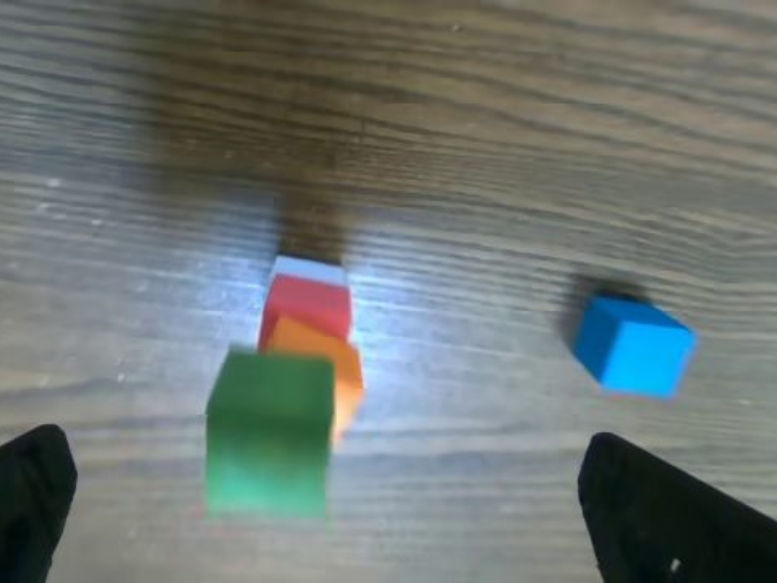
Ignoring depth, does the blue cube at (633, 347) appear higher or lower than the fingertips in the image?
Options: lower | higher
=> higher
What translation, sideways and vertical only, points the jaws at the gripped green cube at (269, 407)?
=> Left 1.1 centimeters; up 0.4 centimeters
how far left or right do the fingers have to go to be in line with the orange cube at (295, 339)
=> Left 0.8 centimeters
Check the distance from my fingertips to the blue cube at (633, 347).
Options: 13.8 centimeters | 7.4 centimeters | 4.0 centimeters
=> 13.8 centimeters
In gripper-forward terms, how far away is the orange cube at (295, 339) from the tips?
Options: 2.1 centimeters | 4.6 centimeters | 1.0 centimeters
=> 4.6 centimeters
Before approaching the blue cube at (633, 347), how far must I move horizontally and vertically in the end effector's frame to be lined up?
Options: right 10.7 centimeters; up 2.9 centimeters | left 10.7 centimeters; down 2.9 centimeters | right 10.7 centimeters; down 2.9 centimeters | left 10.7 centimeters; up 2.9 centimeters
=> right 10.7 centimeters; down 2.9 centimeters
